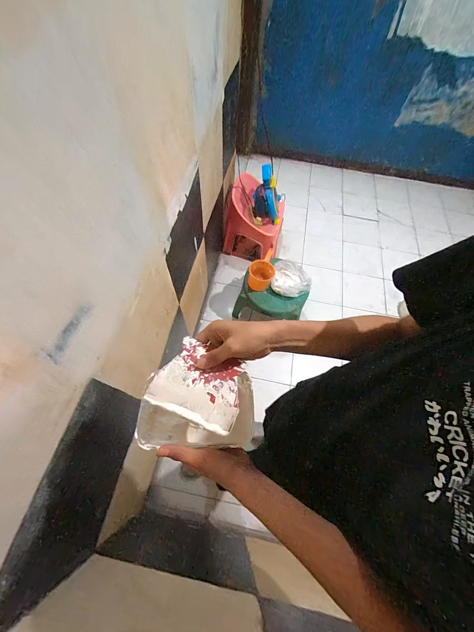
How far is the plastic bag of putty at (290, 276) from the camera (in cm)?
138.4
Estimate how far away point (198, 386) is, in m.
0.344
